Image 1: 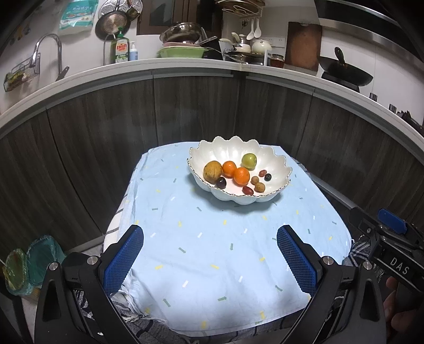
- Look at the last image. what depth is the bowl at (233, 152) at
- ~533 millimeters
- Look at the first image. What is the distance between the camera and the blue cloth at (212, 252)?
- ~286 millimeters
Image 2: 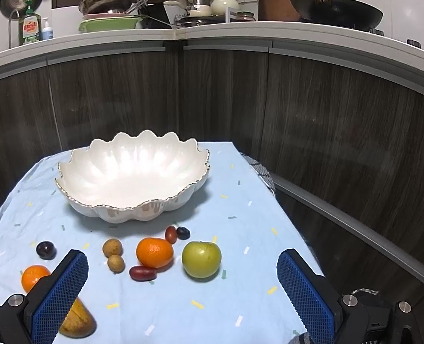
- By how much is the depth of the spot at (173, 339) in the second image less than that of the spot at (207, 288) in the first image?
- 36 millimeters
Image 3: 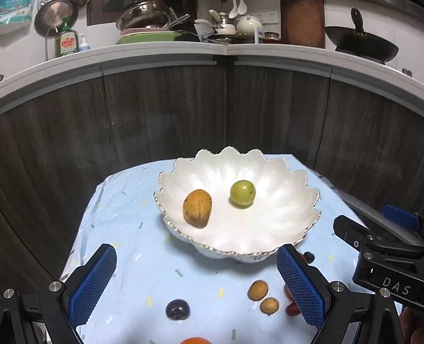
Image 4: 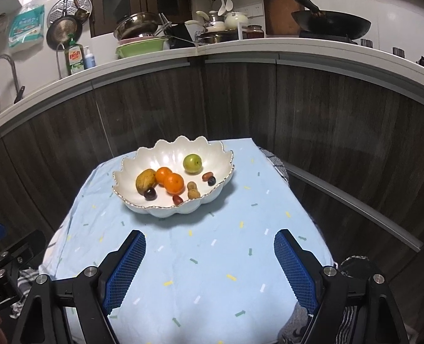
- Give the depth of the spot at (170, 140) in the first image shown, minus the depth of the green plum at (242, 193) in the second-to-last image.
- 319 millimeters
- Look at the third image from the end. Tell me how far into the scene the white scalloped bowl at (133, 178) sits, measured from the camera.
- ~459 millimeters
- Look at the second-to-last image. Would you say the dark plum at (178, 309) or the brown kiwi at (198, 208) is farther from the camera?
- The brown kiwi
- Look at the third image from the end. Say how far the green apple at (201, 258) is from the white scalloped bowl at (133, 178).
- ~273 millimeters
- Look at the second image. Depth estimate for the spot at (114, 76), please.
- ~629 millimeters
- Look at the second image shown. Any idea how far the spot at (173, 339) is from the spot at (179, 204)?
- ~197 millimeters
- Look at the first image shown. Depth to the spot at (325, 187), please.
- ~556 millimeters
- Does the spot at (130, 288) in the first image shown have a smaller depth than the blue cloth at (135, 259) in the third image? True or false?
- True
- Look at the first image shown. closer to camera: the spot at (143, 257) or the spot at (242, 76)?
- The spot at (143, 257)
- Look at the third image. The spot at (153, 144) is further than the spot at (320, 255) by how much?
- ~317 millimeters
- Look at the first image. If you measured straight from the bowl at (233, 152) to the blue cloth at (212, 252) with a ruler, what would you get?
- ~343 millimeters
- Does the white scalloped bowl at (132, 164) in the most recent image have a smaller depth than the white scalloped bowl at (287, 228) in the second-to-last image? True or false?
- False
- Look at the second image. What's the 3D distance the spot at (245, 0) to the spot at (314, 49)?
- ~901 millimeters
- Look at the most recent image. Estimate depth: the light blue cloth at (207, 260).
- ~290 millimeters
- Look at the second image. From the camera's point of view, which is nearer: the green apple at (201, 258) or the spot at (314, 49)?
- The green apple at (201, 258)
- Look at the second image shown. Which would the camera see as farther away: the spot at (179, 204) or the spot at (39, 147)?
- The spot at (39, 147)
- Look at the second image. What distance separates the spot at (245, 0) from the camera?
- ~1000 millimeters
